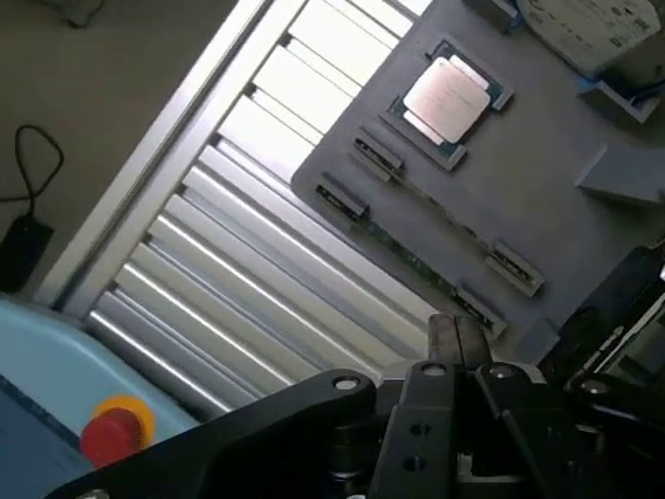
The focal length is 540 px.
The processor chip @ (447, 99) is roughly 4.3cm across.
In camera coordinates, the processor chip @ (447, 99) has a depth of 32.7cm.
